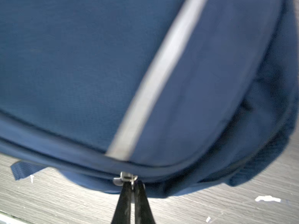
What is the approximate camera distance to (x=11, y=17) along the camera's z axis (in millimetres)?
53

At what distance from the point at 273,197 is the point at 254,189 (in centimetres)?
2.7

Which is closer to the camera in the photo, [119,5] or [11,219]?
[119,5]

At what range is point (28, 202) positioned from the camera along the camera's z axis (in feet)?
0.645

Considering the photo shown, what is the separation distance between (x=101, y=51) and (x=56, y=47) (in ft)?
0.070

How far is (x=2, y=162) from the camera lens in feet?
0.632

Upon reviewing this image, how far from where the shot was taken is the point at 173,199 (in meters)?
0.203

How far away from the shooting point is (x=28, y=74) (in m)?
0.054

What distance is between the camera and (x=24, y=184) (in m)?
0.195

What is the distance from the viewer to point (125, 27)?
6.6 centimetres

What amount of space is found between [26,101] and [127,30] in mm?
58

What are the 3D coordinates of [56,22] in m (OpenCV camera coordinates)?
(-0.045, -0.040, 0.058)

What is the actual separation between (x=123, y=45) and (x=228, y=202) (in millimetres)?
248

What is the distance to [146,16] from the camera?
68mm

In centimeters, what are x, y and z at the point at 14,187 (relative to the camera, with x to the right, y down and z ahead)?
(-23.1, 12.2, 19.5)

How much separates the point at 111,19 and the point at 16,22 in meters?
0.044

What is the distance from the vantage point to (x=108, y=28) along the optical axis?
64mm

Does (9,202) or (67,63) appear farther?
(9,202)

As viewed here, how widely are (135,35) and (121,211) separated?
0.276 ft

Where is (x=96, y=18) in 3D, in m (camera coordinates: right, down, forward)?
(-0.027, -0.044, 0.063)

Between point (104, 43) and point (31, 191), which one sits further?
point (31, 191)
